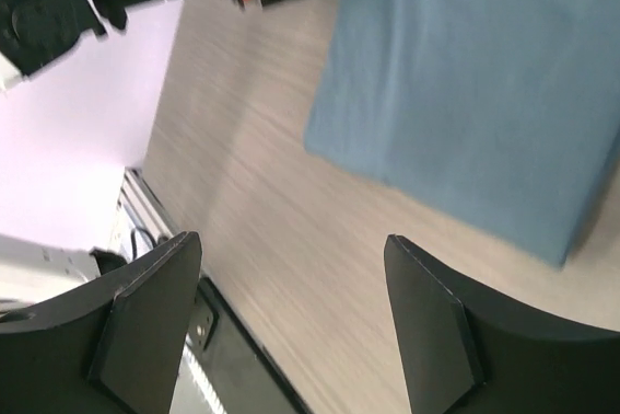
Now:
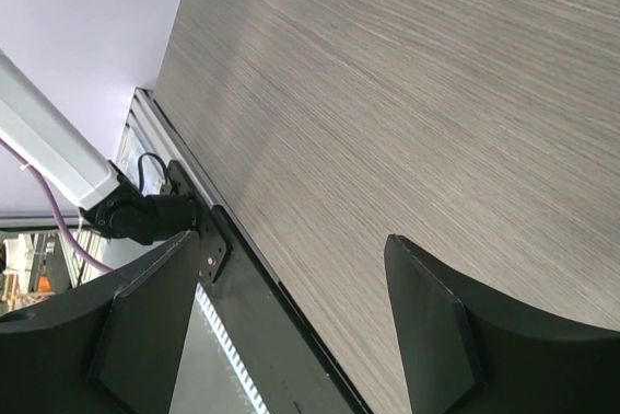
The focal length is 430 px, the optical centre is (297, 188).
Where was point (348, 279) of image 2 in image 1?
[321, 342]
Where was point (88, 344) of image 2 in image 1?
on the gripper
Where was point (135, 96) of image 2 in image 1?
[125, 176]
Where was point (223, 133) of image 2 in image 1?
[205, 209]
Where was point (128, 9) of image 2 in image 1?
[115, 100]
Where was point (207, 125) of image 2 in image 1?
[190, 202]
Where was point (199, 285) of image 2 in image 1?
[191, 354]
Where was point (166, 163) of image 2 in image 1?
[155, 238]
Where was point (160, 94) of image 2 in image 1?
[147, 173]
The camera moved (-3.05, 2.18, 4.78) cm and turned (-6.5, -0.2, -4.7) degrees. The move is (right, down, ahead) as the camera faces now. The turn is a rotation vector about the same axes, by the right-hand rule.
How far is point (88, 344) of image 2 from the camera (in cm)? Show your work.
Same point in image 1: it moves with the camera, so can't triangulate
Estimated depth ≈ 7.1 cm
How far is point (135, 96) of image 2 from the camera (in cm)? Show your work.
Same point in image 1: (125, 176)
Lens distortion: small
Corrected for the turn = (125, 176) rotated by (6.5, 0.2, 4.7) degrees = (128, 113)
Disparity in y = 113 - 96 = 17 px
Pixels from centre = 113 - 188 = -75 px
Depth = (focal length * move down - pixels from centre * move ahead) / disparity = (430 * 2.18 - (-75) * 4.78) / 17 = (937.4 - (-358.5)) / 17 = 1295.9 / 17 = 76.2 cm
